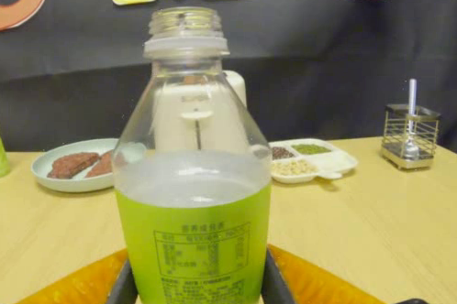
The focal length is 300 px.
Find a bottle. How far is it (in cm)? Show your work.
Position in the image: (192, 156)
Opposite edges: (116, 189), (269, 189)
Apparent size = 269 - 116 = 153 px
Real size: about 5.7 cm
Depth = focal length * real size / apparent size = 300 * 5.7 / 153 = 11.2 cm
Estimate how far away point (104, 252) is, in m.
0.255
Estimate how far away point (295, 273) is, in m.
0.111
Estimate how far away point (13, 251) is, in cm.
24.4
